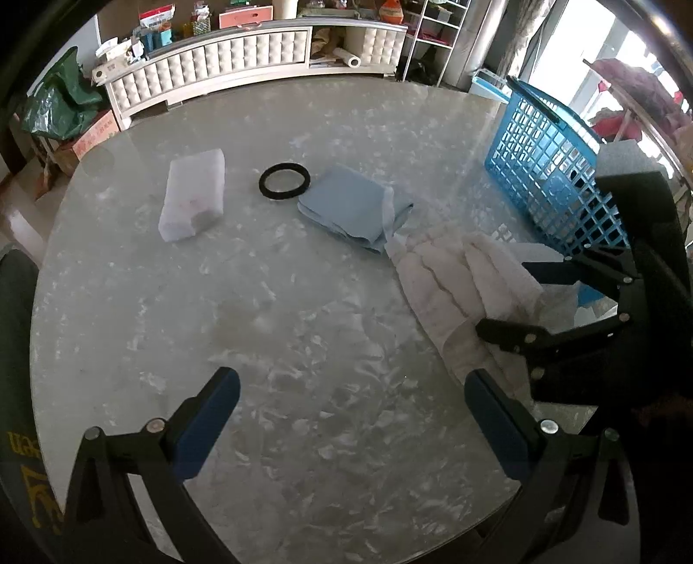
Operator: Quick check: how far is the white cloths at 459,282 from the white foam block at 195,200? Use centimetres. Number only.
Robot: 21.1
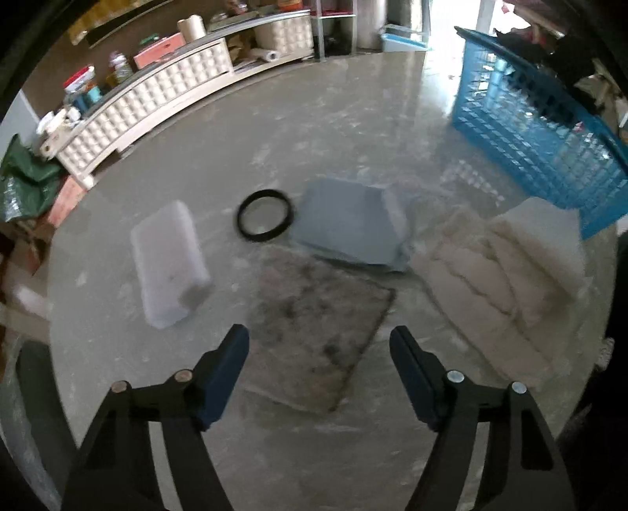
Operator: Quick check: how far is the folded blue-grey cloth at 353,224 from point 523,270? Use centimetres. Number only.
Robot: 12.2
